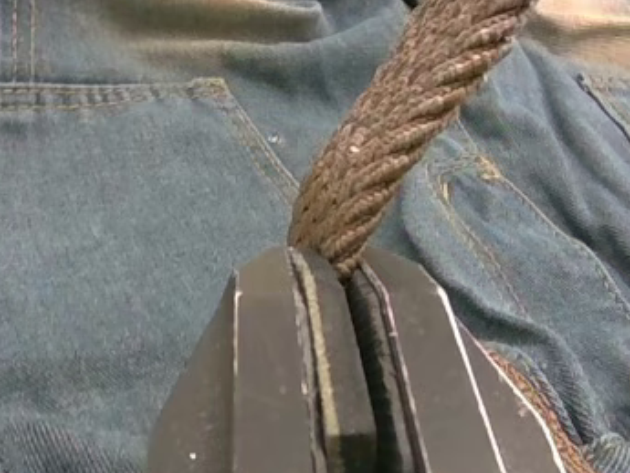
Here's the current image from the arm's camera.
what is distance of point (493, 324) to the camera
~21.9 cm

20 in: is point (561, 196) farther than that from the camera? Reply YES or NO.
NO

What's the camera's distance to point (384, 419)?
~6.4 cm

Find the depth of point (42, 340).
~19.1 cm

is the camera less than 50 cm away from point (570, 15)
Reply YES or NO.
YES

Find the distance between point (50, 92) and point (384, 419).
~24.1 cm

